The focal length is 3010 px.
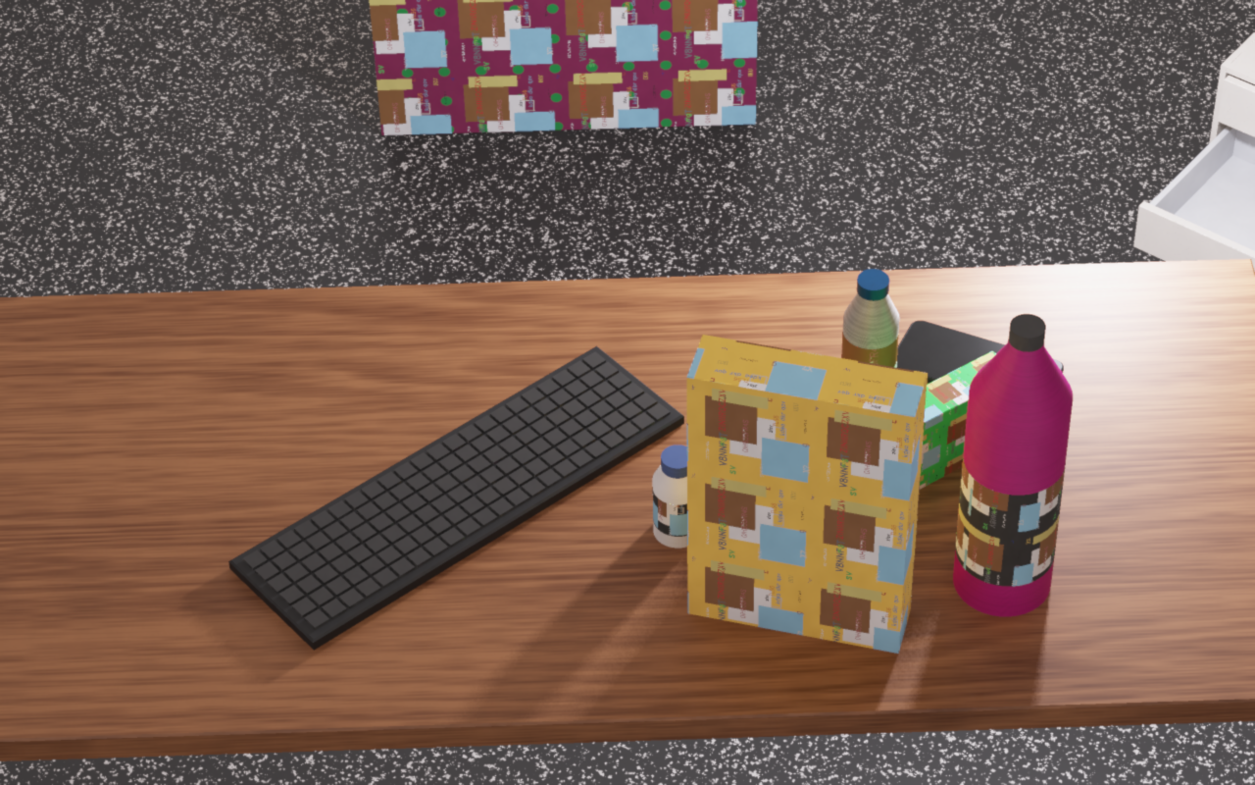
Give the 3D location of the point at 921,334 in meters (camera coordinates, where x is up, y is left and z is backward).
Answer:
(0.057, -0.286, -2.937)

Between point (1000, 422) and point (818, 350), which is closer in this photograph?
point (1000, 422)

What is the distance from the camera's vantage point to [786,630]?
266.9 cm

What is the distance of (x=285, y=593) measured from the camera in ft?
8.84

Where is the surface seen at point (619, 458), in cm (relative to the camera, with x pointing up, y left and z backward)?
(-6.2, 0.8, -282.0)

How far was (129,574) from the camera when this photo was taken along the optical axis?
8.975ft

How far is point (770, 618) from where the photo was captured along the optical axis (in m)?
2.66

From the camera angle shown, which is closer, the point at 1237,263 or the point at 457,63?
the point at 1237,263

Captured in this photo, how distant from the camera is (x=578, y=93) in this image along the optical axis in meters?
4.57

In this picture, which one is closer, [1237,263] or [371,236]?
[1237,263]

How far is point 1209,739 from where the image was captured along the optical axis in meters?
3.74

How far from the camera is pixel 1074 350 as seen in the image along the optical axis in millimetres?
2928

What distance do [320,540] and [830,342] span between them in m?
0.55

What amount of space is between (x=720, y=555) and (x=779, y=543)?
6.1 centimetres

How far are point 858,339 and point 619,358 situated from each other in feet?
0.86

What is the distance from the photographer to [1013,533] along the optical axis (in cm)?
260.6

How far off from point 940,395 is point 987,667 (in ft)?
0.88
